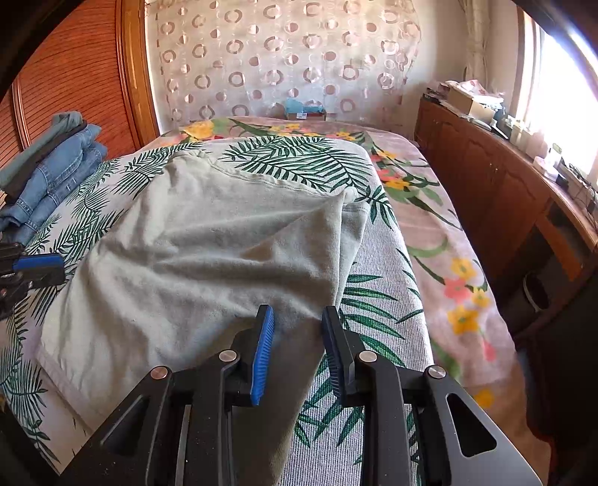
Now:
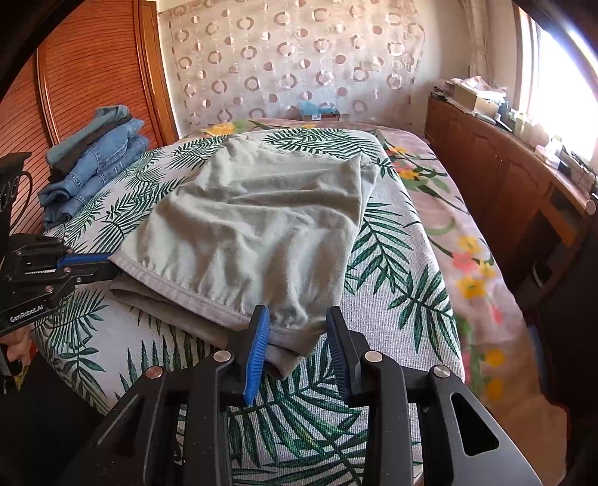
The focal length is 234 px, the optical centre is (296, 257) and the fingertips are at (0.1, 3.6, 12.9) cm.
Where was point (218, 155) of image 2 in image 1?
[151, 188]
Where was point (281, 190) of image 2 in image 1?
[220, 253]
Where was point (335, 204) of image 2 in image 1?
[298, 288]
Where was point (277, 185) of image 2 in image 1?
[218, 242]
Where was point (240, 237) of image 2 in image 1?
[153, 349]
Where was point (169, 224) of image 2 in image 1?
[88, 300]
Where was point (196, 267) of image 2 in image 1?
[111, 381]
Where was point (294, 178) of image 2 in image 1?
[242, 231]
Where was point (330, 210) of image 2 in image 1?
[289, 300]
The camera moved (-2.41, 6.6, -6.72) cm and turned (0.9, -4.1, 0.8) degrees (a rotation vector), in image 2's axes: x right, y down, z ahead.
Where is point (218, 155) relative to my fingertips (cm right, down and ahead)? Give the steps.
In image 1: (151, 188)
Lens distortion: too large to triangulate
Depth ≈ 25.8 cm
Right of the camera ≈ -9.8 cm
Down from the camera ≈ -12.6 cm
Offset = (right, down, depth) − fingertips = (-9.8, -12.6, 25.8) − (0.1, 3.6, 12.9) = (-9.9, -16.2, 12.9) cm
Is that point where the fingertips would close? no
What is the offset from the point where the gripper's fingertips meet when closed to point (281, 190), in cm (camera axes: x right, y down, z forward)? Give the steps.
In image 1: (220, 253)
Lens distortion: small
Corrected for the turn = (220, 253) rotated by (-0.9, 4.1, -0.8) degrees = (238, 258)
Parallax in y = 258 − 190 = 68 px
Pixels from centre = 258 − 257 = 1 px
Depth = (focal length × move down − pixels from centre × move ahead) ÷ parallax = (234 × 6.6 − 1 × (-6.72)) ÷ 68 = (1544.4 − (-6.72)) ÷ 68 = 1551.12 ÷ 68 = 22.8 cm
Right of the camera ≈ -1.6 cm
Down from the camera ≈ -6.8 cm
Offset = (right, down, depth) − fingertips = (-1.6, -6.8, 22.8) − (0.1, 3.6, 12.9) = (-1.7, -10.4, 9.9) cm
Is that point where the fingertips would close? no
